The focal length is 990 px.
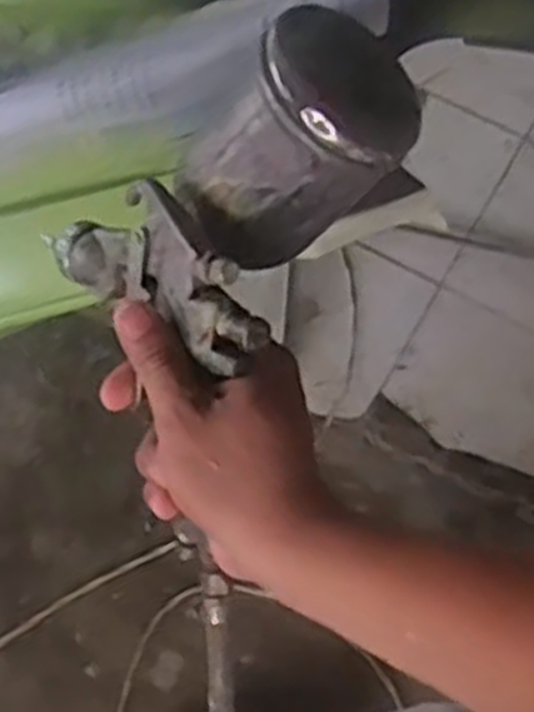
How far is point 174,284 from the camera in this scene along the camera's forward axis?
1.411 feet

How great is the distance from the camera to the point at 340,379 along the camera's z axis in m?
1.54

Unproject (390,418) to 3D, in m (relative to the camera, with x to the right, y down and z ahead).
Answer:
(0.188, 0.096, 1.517)

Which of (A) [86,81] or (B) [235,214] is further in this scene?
(A) [86,81]

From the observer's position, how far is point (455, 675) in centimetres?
38.4

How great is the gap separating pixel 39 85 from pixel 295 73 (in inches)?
8.50

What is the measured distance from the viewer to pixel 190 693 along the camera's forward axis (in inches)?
52.26

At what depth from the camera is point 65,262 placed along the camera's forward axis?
0.48 metres

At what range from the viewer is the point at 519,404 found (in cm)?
156.5

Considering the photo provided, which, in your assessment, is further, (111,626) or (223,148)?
(111,626)

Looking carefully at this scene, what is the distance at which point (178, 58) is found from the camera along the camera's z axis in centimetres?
56.1

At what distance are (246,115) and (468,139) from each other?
1.41m

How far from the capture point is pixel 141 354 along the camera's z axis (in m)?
0.42

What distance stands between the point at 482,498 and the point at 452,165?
23.91 inches

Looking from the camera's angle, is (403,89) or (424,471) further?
(424,471)

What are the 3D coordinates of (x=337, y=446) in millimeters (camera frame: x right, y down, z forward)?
(107, 139, 1517)

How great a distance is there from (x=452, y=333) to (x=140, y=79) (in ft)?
3.61

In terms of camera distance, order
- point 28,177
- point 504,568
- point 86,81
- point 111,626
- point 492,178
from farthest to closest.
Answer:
point 492,178 → point 111,626 → point 28,177 → point 86,81 → point 504,568

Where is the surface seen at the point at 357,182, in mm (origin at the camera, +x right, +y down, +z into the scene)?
(37, -72, 422)

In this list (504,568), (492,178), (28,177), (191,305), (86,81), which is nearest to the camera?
(504,568)

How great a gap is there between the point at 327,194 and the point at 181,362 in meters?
0.09

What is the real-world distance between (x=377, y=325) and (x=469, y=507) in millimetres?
316

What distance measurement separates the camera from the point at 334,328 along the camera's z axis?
1552 millimetres
